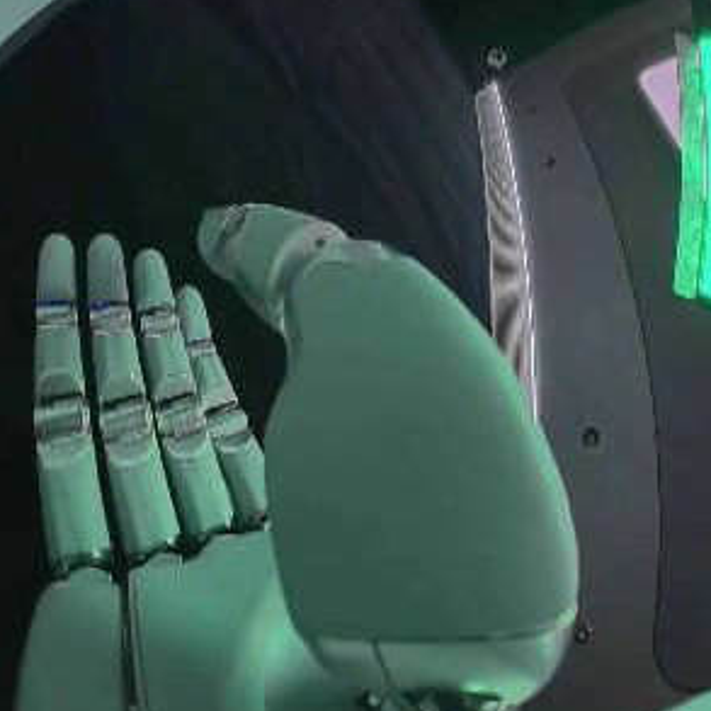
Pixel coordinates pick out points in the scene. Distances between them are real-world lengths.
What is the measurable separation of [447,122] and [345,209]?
1.34 m

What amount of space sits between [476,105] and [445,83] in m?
0.83

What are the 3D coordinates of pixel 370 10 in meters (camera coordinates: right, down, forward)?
(0.129, -1.304, 1.233)

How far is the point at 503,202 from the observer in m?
2.17

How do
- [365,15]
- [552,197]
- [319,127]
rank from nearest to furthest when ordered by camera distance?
[319,127] < [365,15] < [552,197]

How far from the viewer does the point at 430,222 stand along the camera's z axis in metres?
1.41

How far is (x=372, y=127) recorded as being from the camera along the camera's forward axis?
1105mm

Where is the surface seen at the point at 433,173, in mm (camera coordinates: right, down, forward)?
(398, -700, 1499)

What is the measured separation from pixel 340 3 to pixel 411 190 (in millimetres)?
706

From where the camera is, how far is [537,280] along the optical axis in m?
1.87

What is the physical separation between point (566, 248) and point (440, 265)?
986mm

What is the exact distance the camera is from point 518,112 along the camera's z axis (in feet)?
7.19

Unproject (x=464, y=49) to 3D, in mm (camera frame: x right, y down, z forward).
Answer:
(1030, -2055, 2291)

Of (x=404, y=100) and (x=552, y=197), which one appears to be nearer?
(x=404, y=100)

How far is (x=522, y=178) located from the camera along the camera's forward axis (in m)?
2.08

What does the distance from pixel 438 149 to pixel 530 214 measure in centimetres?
83.4

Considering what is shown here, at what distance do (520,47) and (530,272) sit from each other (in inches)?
64.35

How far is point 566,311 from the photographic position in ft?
5.55

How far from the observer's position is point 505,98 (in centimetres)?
229.8

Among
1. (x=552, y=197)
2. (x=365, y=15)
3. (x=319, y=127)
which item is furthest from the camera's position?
(x=552, y=197)

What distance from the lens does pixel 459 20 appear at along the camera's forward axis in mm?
2090

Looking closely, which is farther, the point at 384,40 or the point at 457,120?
the point at 457,120
